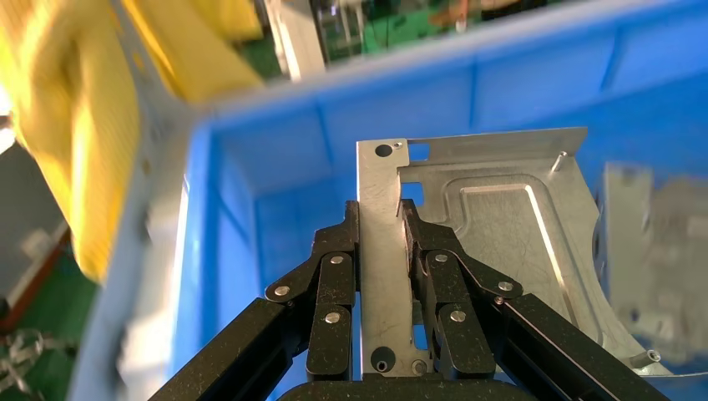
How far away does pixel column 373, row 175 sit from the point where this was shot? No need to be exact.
0.17 m, roughly.
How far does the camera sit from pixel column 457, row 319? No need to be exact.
Looks like 0.09 m.
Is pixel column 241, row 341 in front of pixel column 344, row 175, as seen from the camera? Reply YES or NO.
YES
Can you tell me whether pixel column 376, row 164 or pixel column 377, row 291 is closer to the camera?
Pixel column 377, row 291 sits closer.
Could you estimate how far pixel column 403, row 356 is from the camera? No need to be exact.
It's 0.12 m away.
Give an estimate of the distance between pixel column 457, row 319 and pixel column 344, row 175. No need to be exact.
Approximately 0.21 m.
